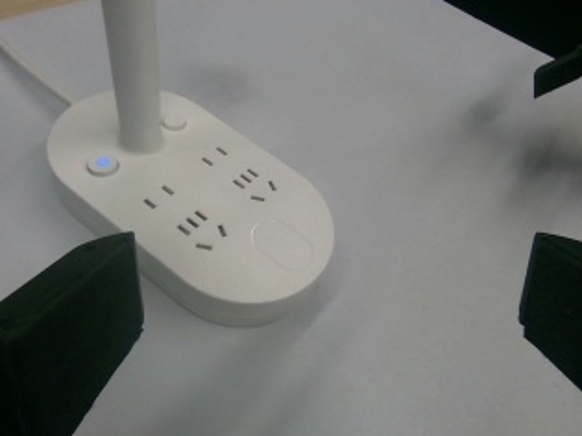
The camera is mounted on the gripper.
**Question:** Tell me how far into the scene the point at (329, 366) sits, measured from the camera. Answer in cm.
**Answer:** It's roughly 21.1 centimetres from the lens.

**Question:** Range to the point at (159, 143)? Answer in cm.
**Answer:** It's about 23.0 centimetres away.

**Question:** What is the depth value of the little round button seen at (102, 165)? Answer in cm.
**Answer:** The depth is 21.5 centimetres.

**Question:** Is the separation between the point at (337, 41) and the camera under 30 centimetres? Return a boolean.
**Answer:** false

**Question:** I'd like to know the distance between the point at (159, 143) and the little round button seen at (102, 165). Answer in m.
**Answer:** Roughly 0.033 metres.

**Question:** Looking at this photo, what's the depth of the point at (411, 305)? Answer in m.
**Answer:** Maybe 0.245 metres.

